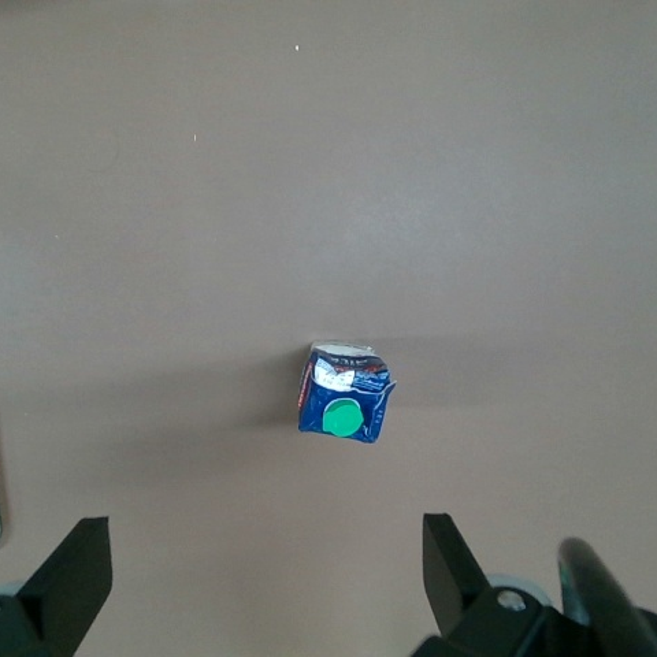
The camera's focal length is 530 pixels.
[INFO] fingertips to the milk at pixel (341, 393): 0.28 meters
